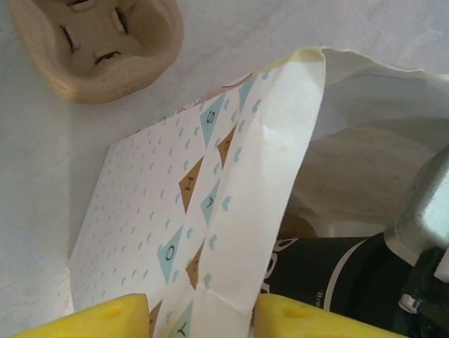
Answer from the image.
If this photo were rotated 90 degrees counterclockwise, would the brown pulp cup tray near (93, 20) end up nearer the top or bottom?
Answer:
bottom
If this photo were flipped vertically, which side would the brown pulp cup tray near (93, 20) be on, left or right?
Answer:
left
